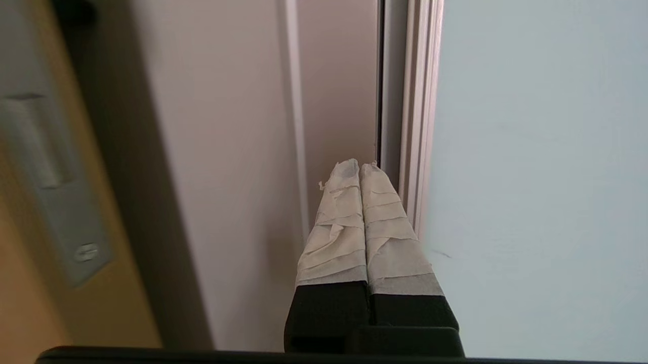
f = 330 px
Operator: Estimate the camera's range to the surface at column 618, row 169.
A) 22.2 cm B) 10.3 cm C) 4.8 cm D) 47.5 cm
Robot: A
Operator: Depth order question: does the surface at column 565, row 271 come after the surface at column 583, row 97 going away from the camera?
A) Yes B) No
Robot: A
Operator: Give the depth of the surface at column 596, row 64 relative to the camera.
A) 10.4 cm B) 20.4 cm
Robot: B
